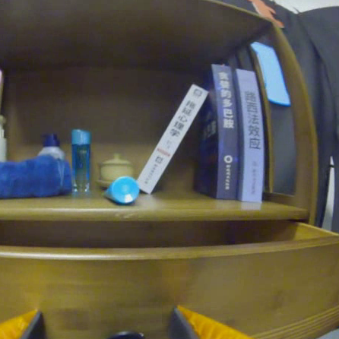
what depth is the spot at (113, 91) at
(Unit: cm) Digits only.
59.8
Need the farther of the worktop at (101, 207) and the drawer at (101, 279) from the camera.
worktop
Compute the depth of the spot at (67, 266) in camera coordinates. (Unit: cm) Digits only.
12.0
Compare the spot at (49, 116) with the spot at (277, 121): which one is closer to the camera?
spot at (49, 116)
